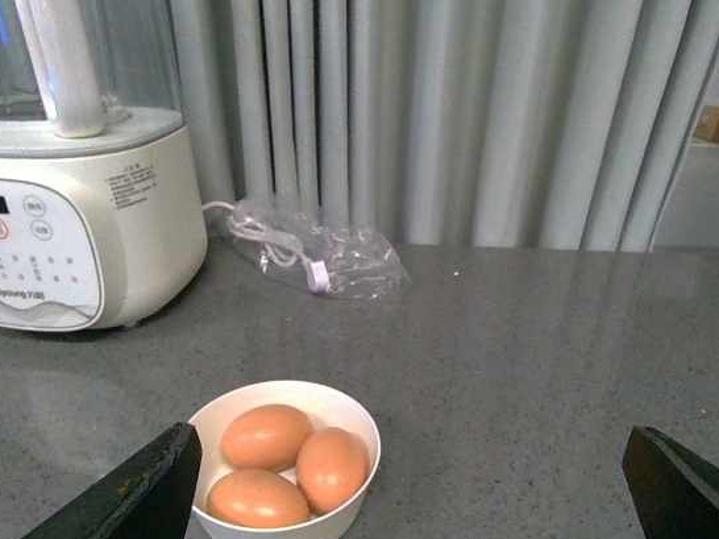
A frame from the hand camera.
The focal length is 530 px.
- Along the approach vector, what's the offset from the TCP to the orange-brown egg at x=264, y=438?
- 16.6 cm or so.
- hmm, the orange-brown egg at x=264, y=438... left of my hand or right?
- Pretty sure it's left.
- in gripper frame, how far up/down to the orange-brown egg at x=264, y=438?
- Move the gripper 15.2 cm down.
